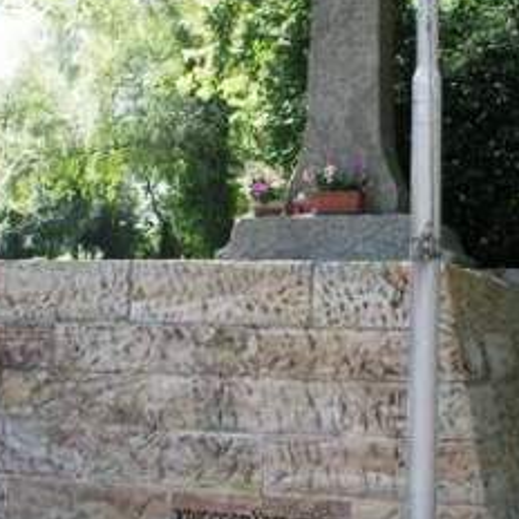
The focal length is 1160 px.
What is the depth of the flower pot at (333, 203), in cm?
691.4
